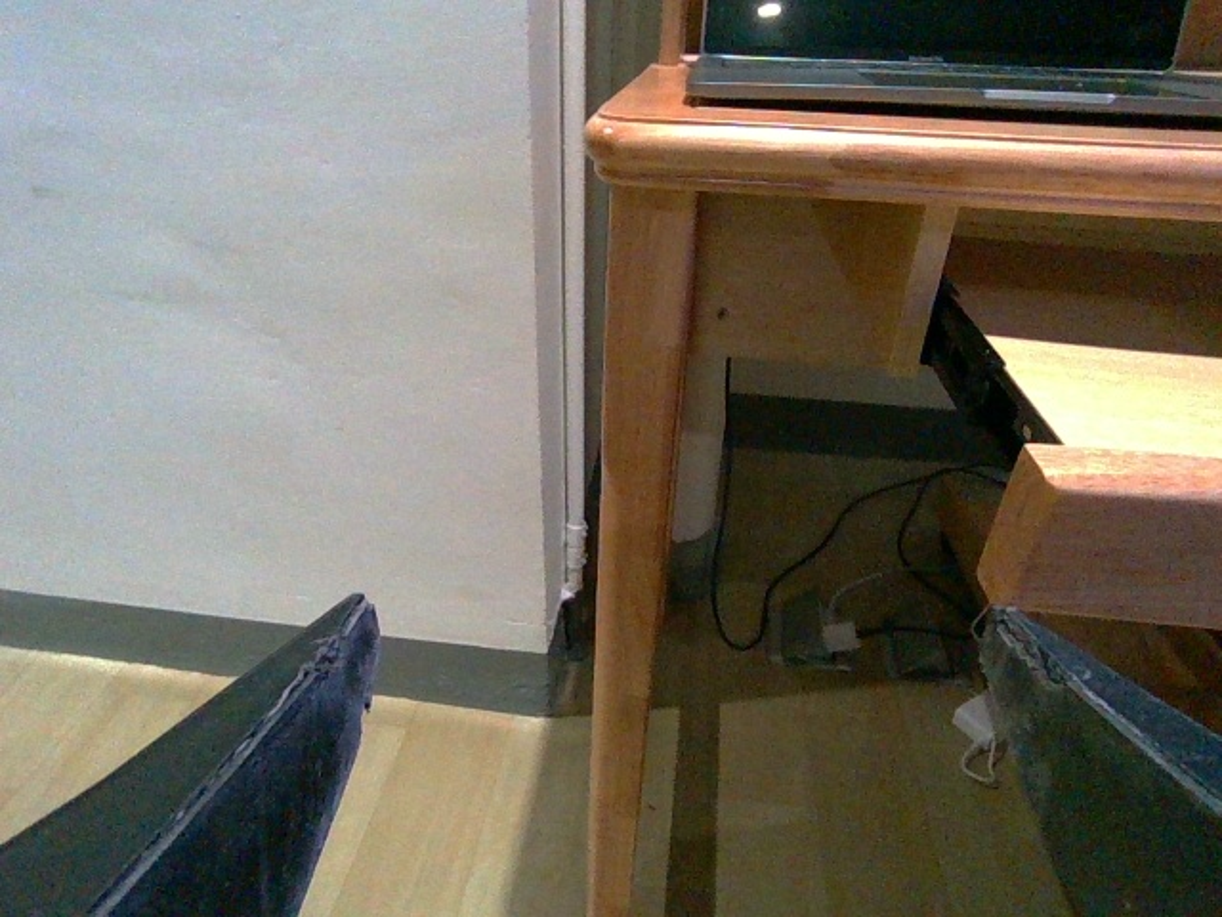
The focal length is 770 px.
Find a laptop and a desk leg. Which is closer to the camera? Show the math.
Laptop: pixel (1033, 56), depth ≈ 50.2 cm
Desk leg: pixel (652, 256), depth ≈ 33.8 cm
Comparison: 33.8 < 50.2
Closer to the camera: desk leg
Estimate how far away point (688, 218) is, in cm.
32.7
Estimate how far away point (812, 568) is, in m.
1.253
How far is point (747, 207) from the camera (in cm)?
36.0
